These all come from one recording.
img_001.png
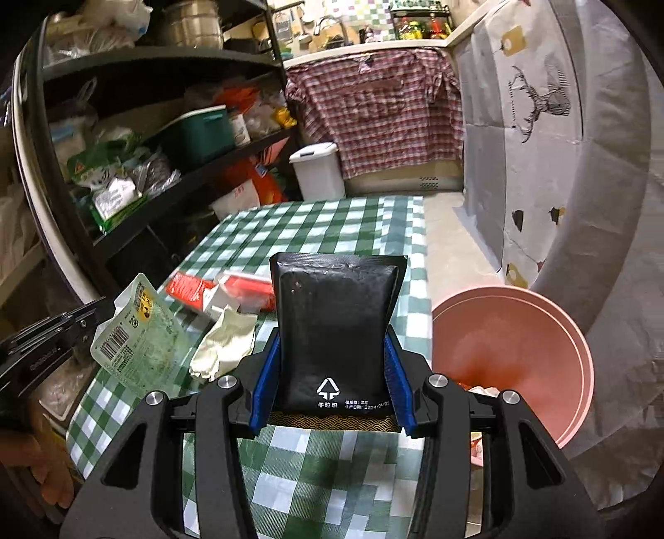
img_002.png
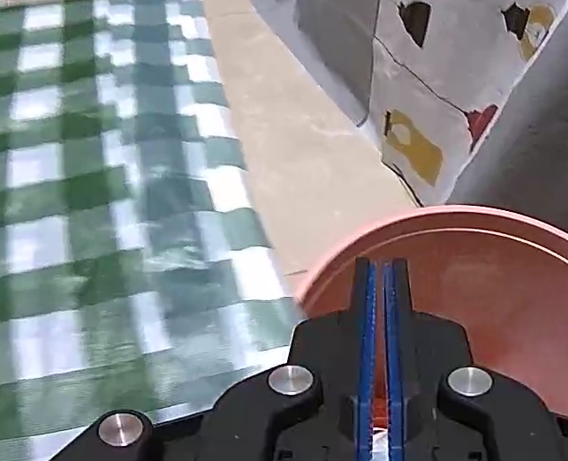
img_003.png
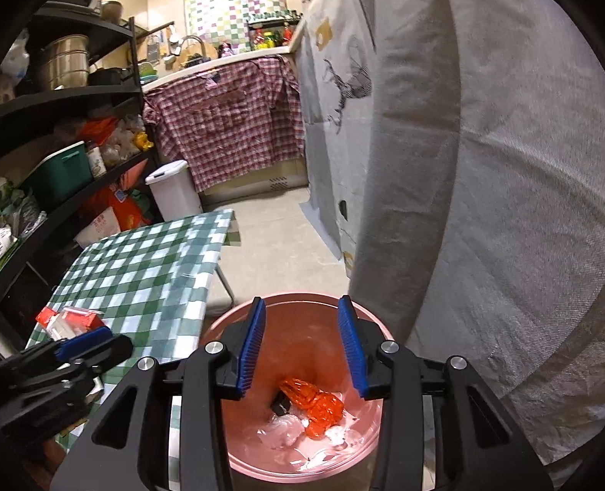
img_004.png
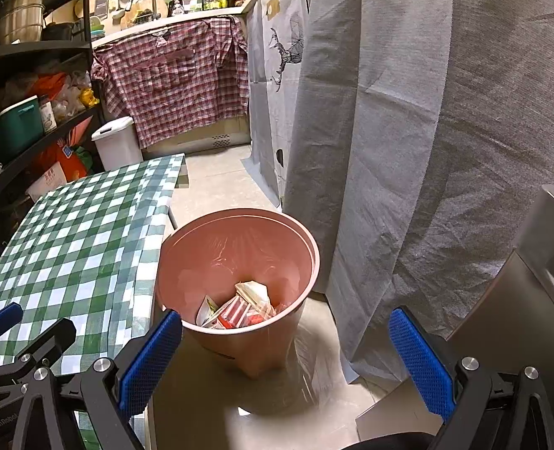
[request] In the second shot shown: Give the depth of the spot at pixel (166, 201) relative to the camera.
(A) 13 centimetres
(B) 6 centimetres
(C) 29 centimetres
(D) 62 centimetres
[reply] (C) 29 centimetres
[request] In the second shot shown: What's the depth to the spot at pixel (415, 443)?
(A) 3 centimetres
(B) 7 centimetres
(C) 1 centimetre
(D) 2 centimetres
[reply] (B) 7 centimetres
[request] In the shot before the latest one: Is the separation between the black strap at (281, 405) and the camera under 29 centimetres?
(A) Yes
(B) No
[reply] (B) No
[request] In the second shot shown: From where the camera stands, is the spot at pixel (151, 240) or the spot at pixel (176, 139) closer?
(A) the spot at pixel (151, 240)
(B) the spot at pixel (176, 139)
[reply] (A) the spot at pixel (151, 240)
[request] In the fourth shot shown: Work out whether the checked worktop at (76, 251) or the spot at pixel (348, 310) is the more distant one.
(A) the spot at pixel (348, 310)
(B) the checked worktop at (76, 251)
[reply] (A) the spot at pixel (348, 310)
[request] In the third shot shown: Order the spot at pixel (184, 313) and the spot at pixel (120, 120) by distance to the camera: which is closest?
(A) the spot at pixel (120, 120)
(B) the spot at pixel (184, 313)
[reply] (B) the spot at pixel (184, 313)
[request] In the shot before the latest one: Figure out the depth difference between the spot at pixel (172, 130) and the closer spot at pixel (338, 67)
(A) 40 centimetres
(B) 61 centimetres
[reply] (B) 61 centimetres
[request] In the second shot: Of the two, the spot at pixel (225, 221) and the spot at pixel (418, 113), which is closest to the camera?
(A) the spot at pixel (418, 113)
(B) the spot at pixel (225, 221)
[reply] (B) the spot at pixel (225, 221)
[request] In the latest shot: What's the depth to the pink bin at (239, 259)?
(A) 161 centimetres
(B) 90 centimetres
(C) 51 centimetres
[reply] (C) 51 centimetres
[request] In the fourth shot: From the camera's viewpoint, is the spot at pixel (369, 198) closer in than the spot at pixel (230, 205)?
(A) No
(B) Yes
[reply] (B) Yes
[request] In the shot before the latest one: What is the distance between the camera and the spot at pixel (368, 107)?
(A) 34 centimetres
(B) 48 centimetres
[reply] (A) 34 centimetres
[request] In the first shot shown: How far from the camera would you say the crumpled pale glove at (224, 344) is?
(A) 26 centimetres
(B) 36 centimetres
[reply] (A) 26 centimetres
